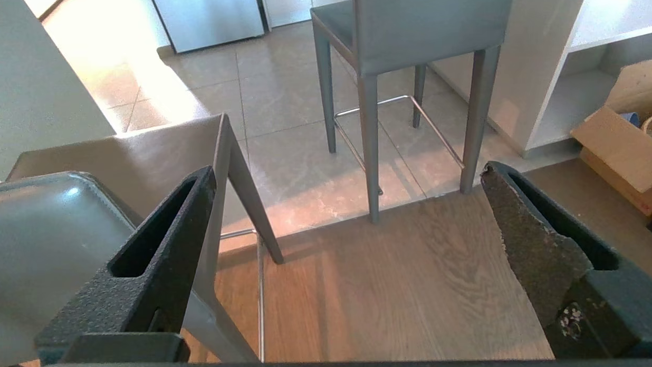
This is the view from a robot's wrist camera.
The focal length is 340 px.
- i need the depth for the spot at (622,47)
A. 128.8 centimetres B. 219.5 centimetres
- A. 128.8 centimetres
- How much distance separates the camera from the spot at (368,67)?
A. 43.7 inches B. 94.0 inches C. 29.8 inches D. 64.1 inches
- C. 29.8 inches
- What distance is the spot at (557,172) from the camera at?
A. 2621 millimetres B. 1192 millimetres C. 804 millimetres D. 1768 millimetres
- B. 1192 millimetres
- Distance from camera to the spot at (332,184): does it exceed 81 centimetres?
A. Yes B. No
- A. Yes
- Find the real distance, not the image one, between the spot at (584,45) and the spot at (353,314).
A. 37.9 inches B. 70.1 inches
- A. 37.9 inches
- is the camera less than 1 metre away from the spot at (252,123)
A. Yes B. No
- B. No
